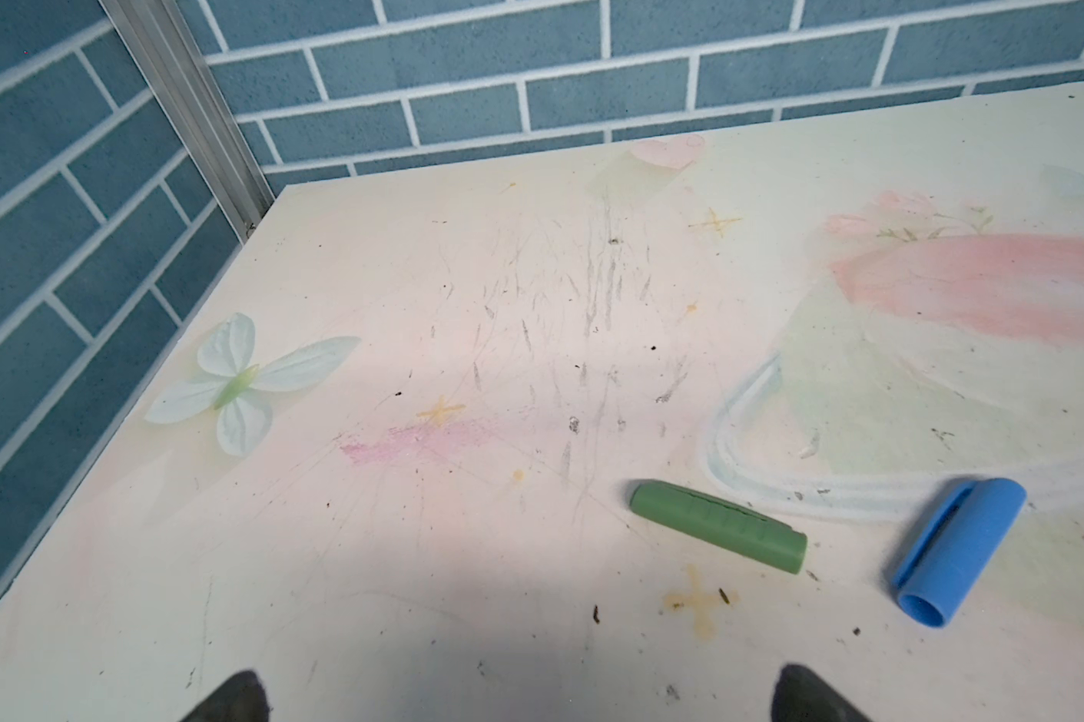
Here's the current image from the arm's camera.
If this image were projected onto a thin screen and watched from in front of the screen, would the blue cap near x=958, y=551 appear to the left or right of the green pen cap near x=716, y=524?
right

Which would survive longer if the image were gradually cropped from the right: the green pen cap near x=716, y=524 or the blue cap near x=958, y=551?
the green pen cap

